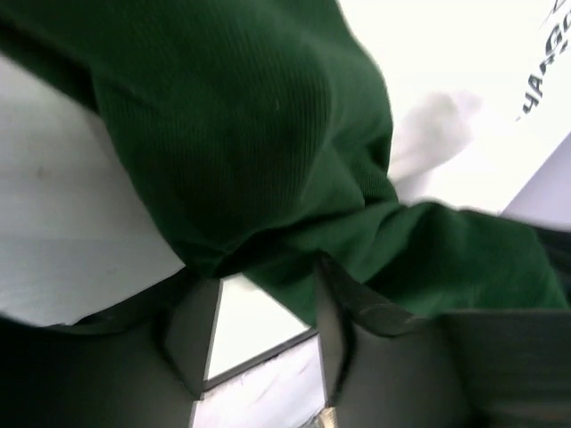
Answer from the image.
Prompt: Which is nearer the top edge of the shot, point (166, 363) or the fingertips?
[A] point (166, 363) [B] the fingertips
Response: B

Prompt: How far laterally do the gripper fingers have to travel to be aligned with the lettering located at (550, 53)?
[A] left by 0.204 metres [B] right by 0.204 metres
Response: B

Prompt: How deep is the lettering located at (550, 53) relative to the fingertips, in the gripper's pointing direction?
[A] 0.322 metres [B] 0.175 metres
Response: B

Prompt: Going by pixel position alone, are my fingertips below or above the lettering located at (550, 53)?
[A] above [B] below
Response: B

